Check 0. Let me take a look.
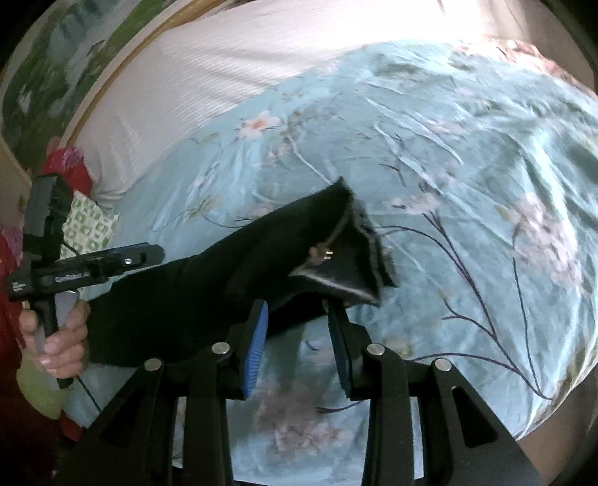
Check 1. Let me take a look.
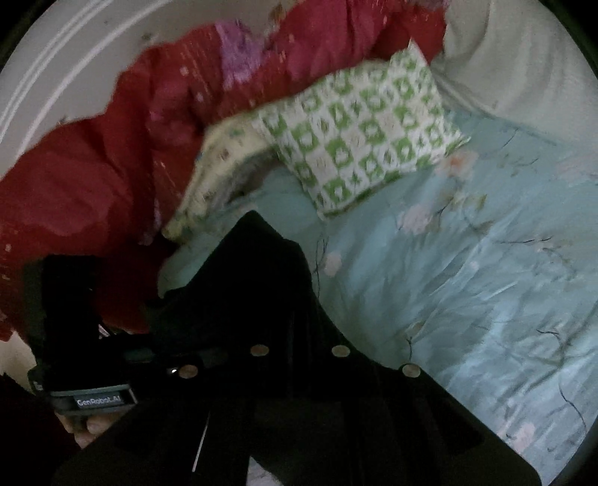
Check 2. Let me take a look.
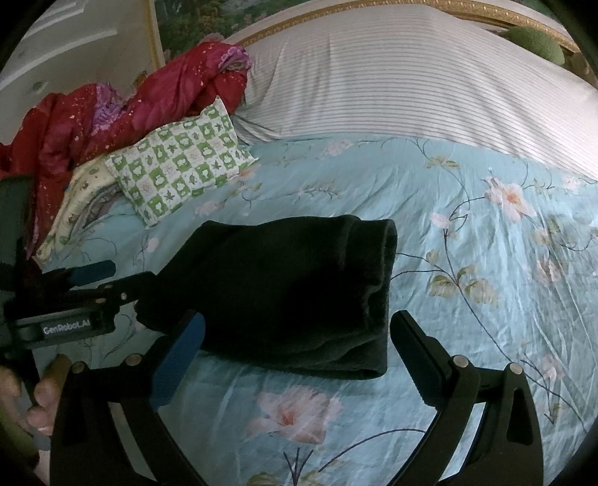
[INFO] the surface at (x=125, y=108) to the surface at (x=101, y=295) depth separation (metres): 0.236
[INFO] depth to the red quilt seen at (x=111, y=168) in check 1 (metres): 0.226
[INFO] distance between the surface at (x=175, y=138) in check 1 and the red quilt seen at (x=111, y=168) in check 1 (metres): 0.118
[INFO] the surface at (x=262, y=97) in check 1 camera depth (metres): 0.306
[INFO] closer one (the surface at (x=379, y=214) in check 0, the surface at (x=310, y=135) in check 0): surface at (x=379, y=214) in check 0
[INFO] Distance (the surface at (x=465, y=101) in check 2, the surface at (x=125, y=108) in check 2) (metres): 0.750
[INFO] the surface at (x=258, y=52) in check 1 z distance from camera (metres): 0.268
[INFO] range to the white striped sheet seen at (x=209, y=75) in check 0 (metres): 0.463
